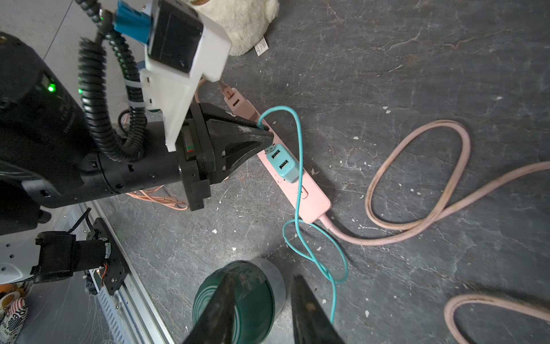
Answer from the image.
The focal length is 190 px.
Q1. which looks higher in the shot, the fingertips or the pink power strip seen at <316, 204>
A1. The pink power strip seen at <316, 204>.

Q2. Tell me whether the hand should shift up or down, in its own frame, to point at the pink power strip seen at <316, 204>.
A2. Down.

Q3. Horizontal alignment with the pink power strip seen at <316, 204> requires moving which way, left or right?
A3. Right.

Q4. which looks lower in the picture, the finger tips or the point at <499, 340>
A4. The point at <499, 340>.

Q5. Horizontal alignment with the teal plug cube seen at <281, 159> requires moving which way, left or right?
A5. Right.

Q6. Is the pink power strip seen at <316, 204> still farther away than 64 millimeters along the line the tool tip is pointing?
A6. Yes.

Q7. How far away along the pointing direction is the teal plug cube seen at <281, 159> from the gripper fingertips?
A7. 16.3 centimeters.

